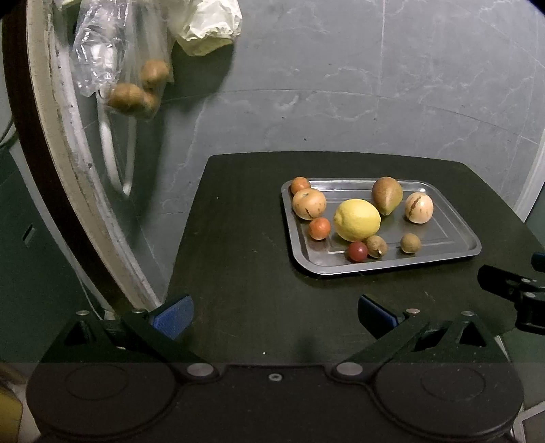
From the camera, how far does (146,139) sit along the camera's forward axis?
0.505 m

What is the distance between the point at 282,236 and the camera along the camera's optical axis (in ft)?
1.109

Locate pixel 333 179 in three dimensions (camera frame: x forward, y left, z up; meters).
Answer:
(0.422, -0.105, 0.089)

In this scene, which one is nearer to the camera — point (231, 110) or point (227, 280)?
point (227, 280)

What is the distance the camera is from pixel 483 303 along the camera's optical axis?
0.773 ft

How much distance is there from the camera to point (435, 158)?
564 mm

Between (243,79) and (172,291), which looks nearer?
(172,291)

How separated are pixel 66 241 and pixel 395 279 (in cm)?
70.6

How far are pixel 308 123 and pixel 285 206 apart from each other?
0.833 ft

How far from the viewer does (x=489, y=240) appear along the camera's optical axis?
0.325 m

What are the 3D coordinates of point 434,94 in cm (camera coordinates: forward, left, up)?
(44.8, -38.6, 32.7)

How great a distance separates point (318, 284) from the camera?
0.910 ft

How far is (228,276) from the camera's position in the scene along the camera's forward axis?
287 mm

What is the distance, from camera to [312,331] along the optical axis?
234 millimetres

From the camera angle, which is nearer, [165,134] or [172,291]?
[172,291]

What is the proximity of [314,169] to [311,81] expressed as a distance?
0.618 feet

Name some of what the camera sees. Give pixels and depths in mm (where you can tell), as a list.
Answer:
- red cherry tomato (357, 251): 290 mm
- brown-green pear (385, 195): 346 mm
- clear plastic bag (102, 51)
- dark table (238, 272): 292 mm
- yellow lemon (356, 219): 295 mm
- pale bag (211, 24): 304 mm

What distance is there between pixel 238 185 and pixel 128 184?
9.48 inches
